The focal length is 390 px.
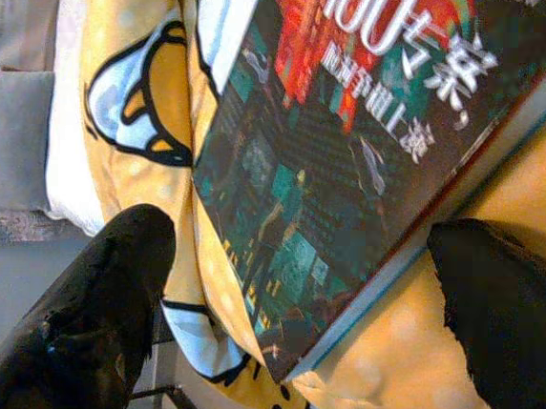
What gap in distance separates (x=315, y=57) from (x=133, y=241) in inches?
3.52

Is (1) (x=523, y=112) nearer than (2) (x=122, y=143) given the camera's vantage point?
Yes

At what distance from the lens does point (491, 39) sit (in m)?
0.077

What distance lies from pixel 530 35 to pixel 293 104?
0.085 metres

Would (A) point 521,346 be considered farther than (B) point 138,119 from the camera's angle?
No

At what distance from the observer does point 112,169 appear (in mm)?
278

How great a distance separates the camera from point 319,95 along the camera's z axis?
0.130 metres

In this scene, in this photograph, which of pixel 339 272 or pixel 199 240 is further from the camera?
pixel 199 240

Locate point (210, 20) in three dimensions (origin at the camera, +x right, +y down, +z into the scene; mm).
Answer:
(-36, -105, 217)

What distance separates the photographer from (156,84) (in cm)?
25.2

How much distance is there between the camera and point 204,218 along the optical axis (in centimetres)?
24.2

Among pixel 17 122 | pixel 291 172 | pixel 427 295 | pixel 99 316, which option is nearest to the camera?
pixel 99 316

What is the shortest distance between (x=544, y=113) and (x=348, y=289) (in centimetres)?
6.8

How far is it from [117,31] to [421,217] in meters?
0.235

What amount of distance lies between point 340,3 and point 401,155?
0.057 m

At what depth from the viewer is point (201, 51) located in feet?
0.771

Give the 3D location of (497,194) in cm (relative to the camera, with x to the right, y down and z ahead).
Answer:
(5.4, -0.3, 9.2)

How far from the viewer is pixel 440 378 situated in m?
0.111

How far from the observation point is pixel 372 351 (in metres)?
0.128

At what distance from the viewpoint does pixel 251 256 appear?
0.178 metres

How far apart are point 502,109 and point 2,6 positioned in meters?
1.353

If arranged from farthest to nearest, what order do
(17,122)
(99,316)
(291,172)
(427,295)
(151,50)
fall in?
(17,122)
(151,50)
(291,172)
(427,295)
(99,316)

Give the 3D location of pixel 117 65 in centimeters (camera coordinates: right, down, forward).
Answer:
(-10.2, -9.2, 25.0)
